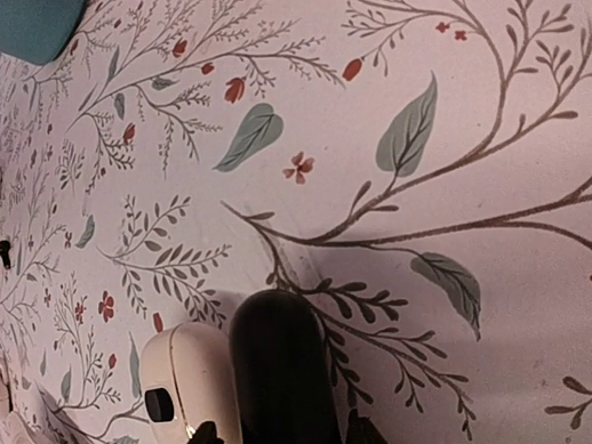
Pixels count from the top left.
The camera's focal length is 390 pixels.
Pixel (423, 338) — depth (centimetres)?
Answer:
9.9 centimeters or so.
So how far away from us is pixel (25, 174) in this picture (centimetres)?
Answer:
Approximately 30.0 centimeters.
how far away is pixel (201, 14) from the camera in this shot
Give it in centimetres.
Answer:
It's about 17.3 centimeters away.
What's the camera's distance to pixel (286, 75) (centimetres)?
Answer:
It's about 13.7 centimeters away.
